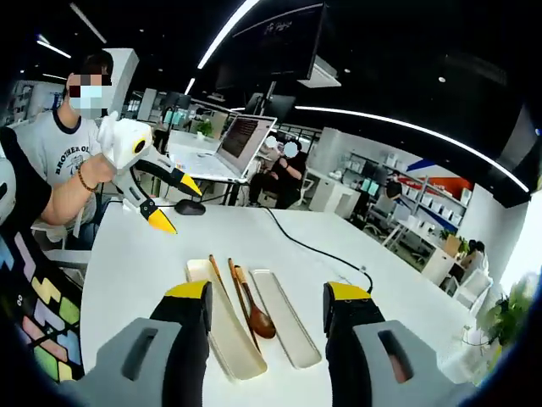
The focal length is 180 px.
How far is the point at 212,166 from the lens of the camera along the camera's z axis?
660 millimetres

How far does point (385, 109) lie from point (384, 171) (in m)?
1.388

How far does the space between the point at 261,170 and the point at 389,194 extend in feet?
11.337

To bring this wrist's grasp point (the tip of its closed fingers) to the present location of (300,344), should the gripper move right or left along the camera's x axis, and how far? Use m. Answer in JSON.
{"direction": "right", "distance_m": 0.041}

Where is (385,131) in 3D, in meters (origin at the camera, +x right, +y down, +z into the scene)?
(3.315, -2.051, 4.002)

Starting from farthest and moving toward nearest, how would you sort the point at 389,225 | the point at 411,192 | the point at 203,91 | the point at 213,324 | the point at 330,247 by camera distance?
the point at 203,91 → the point at 411,192 → the point at 389,225 → the point at 330,247 → the point at 213,324

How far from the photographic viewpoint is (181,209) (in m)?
0.492

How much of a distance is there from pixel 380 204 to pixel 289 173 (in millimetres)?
3010

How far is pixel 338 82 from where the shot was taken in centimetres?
237.1

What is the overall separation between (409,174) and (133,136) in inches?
207.94

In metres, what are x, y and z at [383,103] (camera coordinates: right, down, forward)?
(2.336, -2.051, 2.690)

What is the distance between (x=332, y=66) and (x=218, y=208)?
10.352 feet

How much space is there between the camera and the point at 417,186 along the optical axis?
3.379 m

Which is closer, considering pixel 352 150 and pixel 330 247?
pixel 330 247

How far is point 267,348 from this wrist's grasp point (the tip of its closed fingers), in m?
0.191

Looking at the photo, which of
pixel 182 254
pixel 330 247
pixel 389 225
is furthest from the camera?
pixel 389 225

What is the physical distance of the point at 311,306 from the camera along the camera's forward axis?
32.9cm

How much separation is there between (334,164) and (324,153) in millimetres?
473

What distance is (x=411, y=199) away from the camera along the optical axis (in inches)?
137.13

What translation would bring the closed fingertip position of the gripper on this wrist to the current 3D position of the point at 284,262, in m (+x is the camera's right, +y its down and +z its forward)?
(0.030, 0.103, 0.331)

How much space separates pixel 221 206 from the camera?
64.8cm

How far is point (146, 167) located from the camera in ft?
0.793

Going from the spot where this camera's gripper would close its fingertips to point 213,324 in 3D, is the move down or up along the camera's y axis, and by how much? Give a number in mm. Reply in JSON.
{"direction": "down", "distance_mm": 135}

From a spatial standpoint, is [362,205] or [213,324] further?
[362,205]

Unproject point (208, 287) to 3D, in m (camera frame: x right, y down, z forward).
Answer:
(-0.038, 0.052, 0.098)

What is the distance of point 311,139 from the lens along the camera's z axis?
17.868ft

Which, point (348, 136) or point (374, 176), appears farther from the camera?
point (348, 136)
